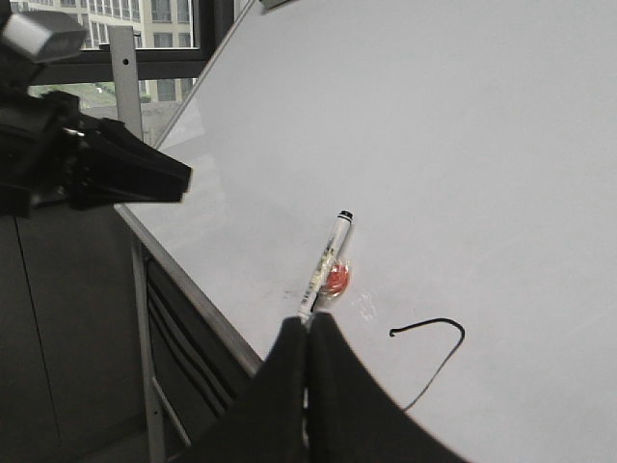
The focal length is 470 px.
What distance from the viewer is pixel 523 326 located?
0.348 meters

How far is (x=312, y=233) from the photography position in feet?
1.711

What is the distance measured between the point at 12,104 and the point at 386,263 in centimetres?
31.7

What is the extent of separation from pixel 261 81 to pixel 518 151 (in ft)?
1.390

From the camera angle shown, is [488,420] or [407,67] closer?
[488,420]

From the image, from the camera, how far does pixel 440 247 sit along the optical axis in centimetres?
41.6

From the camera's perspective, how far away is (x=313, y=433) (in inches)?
3.11

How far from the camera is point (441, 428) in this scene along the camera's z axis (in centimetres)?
35.7

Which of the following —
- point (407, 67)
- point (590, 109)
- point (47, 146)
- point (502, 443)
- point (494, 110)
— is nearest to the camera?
point (47, 146)

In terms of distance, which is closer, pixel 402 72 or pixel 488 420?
pixel 488 420

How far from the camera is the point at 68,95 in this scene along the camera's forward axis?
0.318 meters

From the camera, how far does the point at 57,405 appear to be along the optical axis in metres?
1.140

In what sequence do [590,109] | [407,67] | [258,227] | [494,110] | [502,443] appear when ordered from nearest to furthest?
[502,443], [590,109], [494,110], [407,67], [258,227]

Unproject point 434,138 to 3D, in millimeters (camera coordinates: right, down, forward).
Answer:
(120, -82, 465)

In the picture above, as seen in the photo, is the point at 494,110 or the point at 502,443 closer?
the point at 502,443

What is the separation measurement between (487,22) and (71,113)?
1.296 ft

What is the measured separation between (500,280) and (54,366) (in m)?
1.067

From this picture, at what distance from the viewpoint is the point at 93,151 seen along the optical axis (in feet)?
0.994

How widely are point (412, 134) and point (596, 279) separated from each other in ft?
0.731

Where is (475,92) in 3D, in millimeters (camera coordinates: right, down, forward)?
(157, -124, 455)

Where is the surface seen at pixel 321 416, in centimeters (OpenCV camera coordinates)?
(0.1, 3.2, 7.7)

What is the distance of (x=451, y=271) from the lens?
0.401 metres

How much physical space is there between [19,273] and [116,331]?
268 mm
